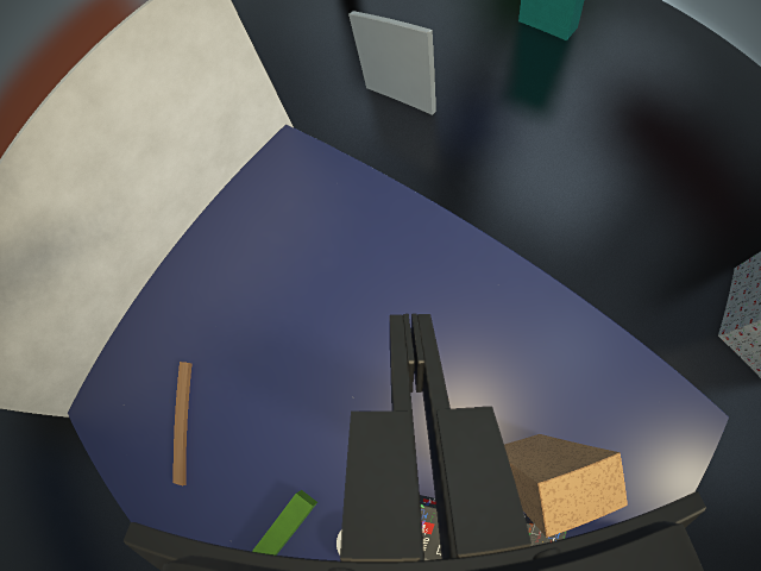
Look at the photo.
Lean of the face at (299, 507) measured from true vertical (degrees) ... 90
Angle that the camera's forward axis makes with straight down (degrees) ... 21
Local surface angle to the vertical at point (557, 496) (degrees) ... 90
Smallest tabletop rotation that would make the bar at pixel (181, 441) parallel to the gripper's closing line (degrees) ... 88
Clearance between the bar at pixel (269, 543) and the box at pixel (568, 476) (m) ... 0.224
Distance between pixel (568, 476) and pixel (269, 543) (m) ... 0.377
